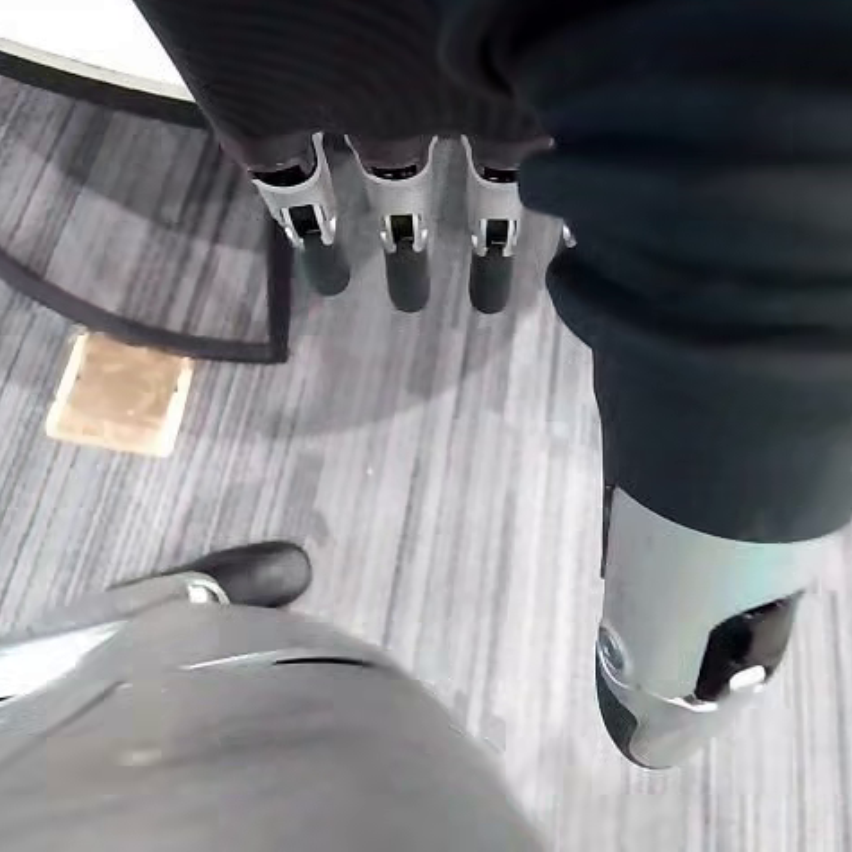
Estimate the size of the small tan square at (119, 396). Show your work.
Physical span ≈ 9.3 cm
Edge pixels: (106, 447), (134, 346)
Apparent span = √((134 − 106)² + (447 − 346)²) = 105 px
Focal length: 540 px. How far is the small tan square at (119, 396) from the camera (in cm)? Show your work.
Distance = focal length × physical span / apparent span = 540 × 9.3 / 105 = 47.8 cm
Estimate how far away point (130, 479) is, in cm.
47.0
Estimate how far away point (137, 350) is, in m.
0.49
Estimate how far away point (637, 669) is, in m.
0.09
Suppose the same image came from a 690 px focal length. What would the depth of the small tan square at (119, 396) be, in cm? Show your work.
Distance = focal length × physical span / apparent span = 690 × 9.3 / 105 = 61.1 cm
